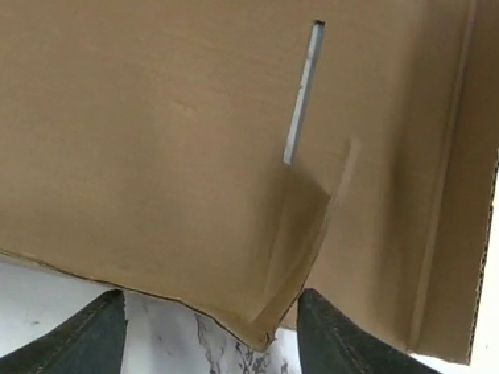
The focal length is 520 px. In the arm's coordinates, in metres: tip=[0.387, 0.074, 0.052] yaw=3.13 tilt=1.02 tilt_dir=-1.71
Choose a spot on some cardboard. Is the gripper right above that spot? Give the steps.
Cardboard: at (54, 91)
Where the gripper would land: (194, 303)
Error right in the picture ≈ -0.050 m
Error up in the picture ≈ 0.076 m
Picture right, in the arm's axes = (cos(yaw), sin(yaw)) = (cos(3.13), sin(3.13)) = (-1.000, 0.012)
Picture up, in the arm's axes = (-sin(yaw), cos(yaw)) = (-0.012, -1.000)
Move = error right * picture right + error up * picture up = -0.050 * (-1.000, 0.012) + 0.076 * (-0.012, -1.000) = (0.049, -0.077) m
Target = tip + move = (0.387, 0.074) + (0.049, -0.077) = (0.436, -0.003) m
Length of the move = sqrt(0.049^2 + (-0.077)^2) = 0.091 m
Lined up (within 0.02 m)? 0.091 >= 0.02, so no
